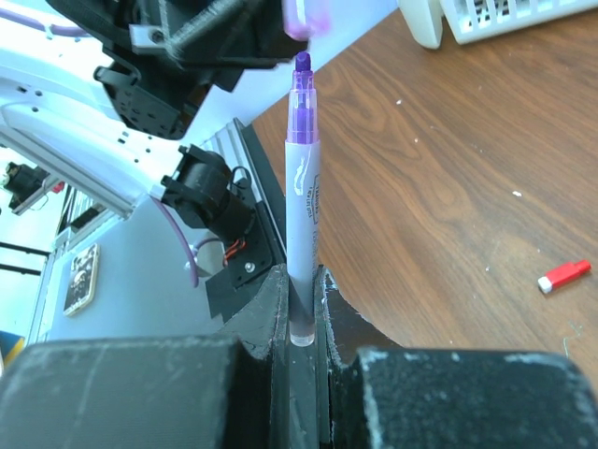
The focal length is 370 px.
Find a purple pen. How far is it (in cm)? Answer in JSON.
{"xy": [302, 145], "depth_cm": 11.2}
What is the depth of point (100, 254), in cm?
76.0
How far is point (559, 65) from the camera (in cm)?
42.6
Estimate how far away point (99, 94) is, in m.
0.296
